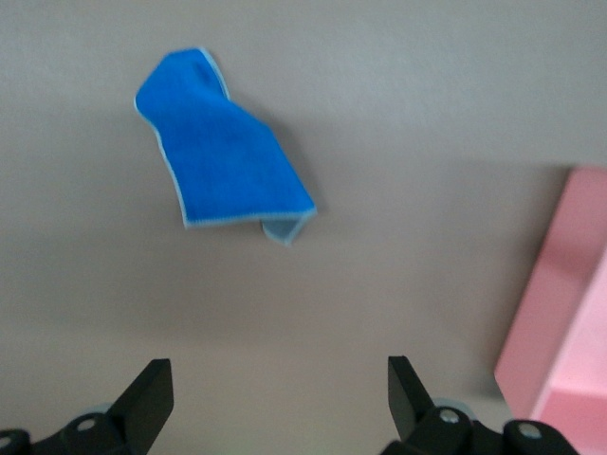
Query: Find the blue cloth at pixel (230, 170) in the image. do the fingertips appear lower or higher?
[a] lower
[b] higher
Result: a
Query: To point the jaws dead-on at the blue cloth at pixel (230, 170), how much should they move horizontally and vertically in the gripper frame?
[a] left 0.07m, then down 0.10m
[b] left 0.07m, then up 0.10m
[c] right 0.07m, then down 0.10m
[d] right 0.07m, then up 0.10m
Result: b
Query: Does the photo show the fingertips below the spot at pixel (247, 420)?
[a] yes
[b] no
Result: b
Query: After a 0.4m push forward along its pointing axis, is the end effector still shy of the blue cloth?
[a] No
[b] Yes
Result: a
